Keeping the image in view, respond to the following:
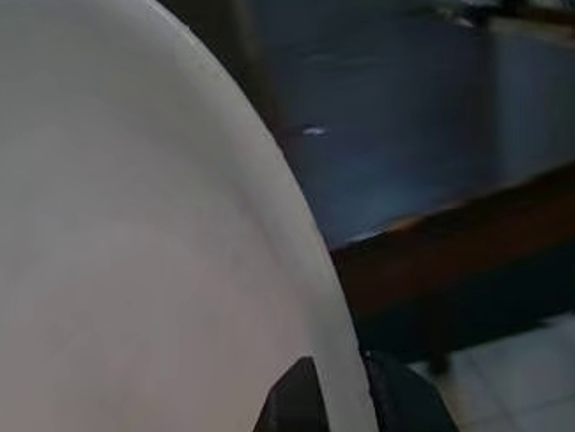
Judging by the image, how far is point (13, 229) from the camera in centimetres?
13.1

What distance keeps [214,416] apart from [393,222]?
1.272 ft

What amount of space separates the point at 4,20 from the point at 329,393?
69 mm

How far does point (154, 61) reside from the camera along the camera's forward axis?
0.08m

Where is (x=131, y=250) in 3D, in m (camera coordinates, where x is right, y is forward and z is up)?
(-0.026, 0.121, -0.006)

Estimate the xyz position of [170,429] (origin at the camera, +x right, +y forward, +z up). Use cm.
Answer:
(-2.0, 12.0, -3.7)

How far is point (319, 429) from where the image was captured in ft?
0.25

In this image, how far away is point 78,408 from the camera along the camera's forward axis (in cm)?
13.1

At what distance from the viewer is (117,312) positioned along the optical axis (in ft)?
0.41

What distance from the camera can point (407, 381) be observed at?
8.5 cm

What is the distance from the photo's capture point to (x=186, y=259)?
0.11 m

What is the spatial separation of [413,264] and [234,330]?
408mm

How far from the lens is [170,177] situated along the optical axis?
0.11 m

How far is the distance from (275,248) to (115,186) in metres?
0.05

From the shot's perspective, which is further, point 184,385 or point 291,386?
point 184,385

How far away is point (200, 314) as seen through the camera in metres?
0.11

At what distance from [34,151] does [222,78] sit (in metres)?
0.06

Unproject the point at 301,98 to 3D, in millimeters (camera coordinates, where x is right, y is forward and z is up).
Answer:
(16, 878, 139)

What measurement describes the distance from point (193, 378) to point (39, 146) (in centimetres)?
4.6
